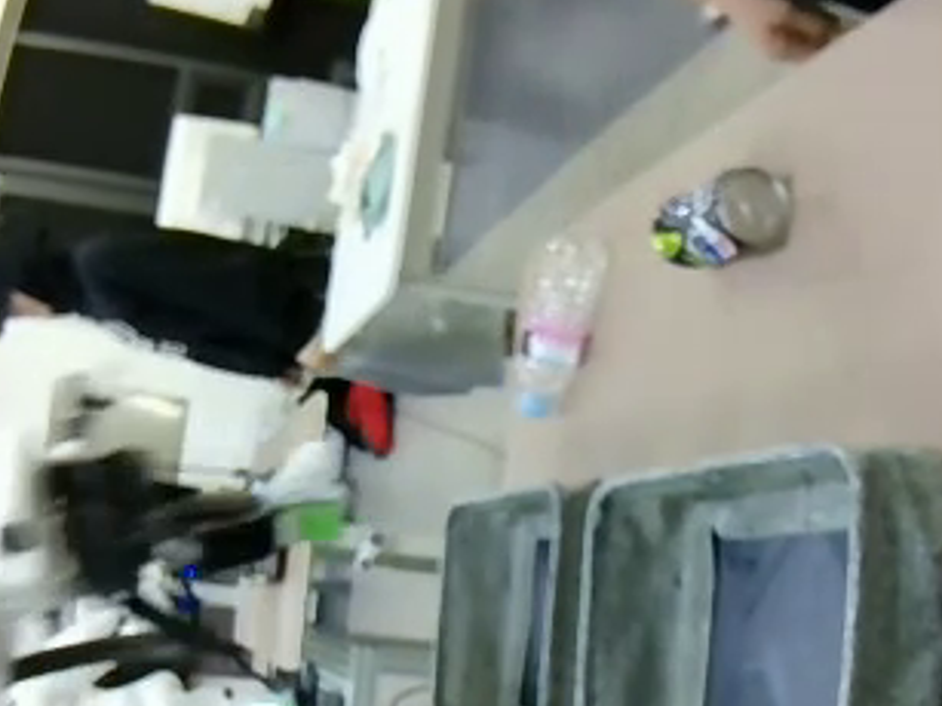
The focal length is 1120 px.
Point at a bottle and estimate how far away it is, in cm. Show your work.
Location: (575, 296)
Opposite edges: (519, 318), (590, 336)
Size in pixels = √((590 − 519)² + (336 − 318)²) = 73 px
Real size ≈ 6.7 cm
Distance = focal length × real size / size in pixels = 1120 × 6.7 / 73 = 102.8 cm
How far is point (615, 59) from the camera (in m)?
3.47
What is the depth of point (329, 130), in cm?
495.5
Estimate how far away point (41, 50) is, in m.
5.76
